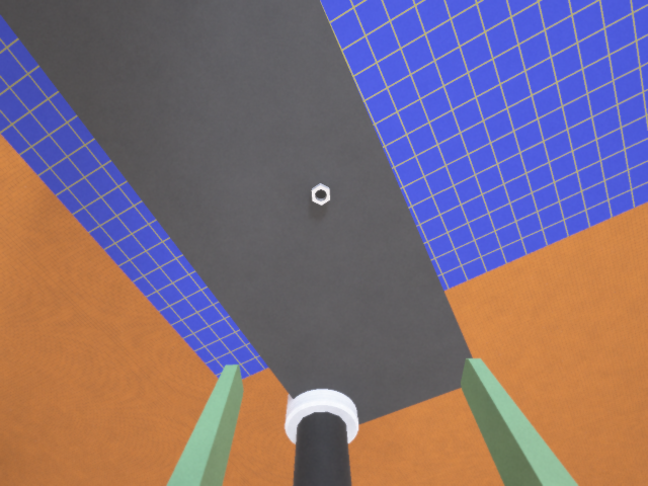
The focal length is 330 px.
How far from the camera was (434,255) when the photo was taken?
0.33m

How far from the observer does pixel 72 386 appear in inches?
48.25

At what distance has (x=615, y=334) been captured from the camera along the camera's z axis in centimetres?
116.2

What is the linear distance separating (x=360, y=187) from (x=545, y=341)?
1.21 metres

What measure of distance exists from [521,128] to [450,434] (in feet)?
4.70

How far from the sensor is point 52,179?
0.978 feet

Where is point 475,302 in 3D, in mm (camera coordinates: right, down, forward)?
(503, 197, 1101)

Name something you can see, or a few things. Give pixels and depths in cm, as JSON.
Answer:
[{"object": "nut", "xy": [316, 198], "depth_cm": 30.1}]

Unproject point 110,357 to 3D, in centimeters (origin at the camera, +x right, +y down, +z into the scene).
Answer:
(-75.6, 40.7, 117.5)

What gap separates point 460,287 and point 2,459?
1.96 m

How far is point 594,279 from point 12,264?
184.1cm

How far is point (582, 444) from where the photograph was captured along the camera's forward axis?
1392mm

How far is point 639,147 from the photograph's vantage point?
0.963 feet

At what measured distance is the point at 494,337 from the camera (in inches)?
45.70

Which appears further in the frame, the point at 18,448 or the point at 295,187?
the point at 18,448

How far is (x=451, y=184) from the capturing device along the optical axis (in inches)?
12.00

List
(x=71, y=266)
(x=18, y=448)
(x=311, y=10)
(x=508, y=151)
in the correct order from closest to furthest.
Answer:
(x=311, y=10) → (x=508, y=151) → (x=71, y=266) → (x=18, y=448)

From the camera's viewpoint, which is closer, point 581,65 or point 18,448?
point 581,65
